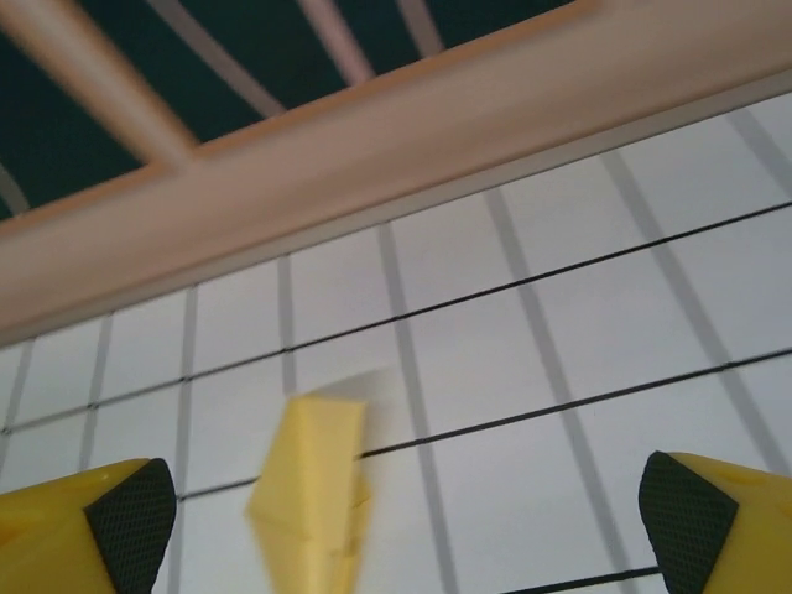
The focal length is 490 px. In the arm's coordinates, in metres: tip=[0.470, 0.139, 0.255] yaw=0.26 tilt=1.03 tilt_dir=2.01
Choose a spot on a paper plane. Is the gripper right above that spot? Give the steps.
Paper plane: at (308, 495)
Going straight down, the gripper lands at: (525, 558)
Offset right in the picture ~ -0.138 m
Offset up in the picture ~ 0.042 m
Picture right, in the arm's axes = (cos(yaw), sin(yaw)) = (cos(0.26), sin(0.26)) = (0.966, 0.257)
Picture up, in the arm's axes = (-sin(yaw), cos(yaw)) = (-0.257, 0.966)
Move = offset right * picture right + offset up * picture up = -0.138 * (0.966, 0.257) + 0.042 * (-0.257, 0.966) = (-0.144, 0.005) m
Goal = tip + move = (0.470, 0.139) + (-0.144, 0.005) = (0.326, 0.144) m
Distance to move = sqrt((-0.144)**2 + 0.005**2) = 0.144 m
Lined up (within 0.02 m)? 0.144 >= 0.02, so no
